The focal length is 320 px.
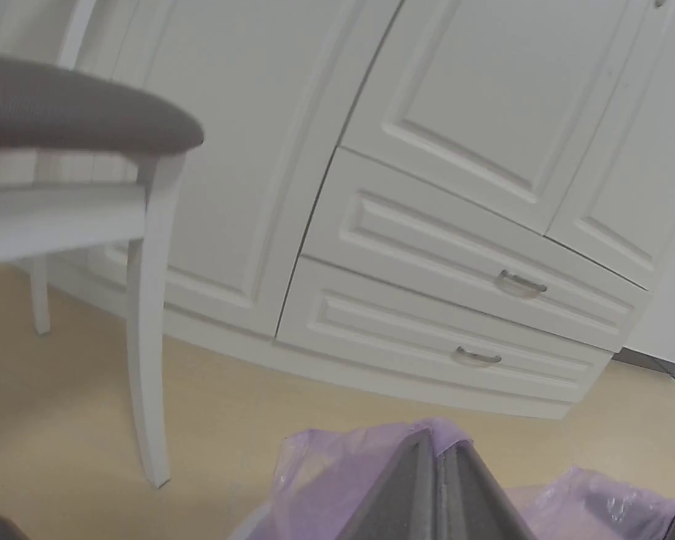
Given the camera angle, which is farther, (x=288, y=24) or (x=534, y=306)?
(x=534, y=306)

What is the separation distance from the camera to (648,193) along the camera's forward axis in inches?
17.32

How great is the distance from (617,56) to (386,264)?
1.905ft

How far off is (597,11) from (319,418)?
0.896 m

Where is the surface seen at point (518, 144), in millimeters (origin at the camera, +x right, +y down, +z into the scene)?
(286, -212, 444)

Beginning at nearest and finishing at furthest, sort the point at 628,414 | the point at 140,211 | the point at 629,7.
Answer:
the point at 140,211, the point at 629,7, the point at 628,414

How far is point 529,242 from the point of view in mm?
498

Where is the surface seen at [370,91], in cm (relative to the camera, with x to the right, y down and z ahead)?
(3.7, -26.3, 43.5)

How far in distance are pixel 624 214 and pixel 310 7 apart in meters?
0.684

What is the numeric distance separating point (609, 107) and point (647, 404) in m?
1.354

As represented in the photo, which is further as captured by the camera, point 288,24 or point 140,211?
point 288,24

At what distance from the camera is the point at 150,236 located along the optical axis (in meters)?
0.240

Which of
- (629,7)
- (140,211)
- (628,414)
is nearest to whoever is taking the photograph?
(140,211)

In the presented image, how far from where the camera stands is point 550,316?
551 millimetres

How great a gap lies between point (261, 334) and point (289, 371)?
0.330ft

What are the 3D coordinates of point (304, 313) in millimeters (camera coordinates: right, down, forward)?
(-61, 78, 584)

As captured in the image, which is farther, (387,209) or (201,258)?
(201,258)

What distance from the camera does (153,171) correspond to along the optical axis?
219 millimetres

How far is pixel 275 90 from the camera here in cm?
44.5

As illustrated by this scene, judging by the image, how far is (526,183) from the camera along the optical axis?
0.467 meters

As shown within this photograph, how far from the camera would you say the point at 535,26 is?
0.366 metres

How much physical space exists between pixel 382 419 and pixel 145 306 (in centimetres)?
49.5

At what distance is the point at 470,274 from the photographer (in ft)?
1.740
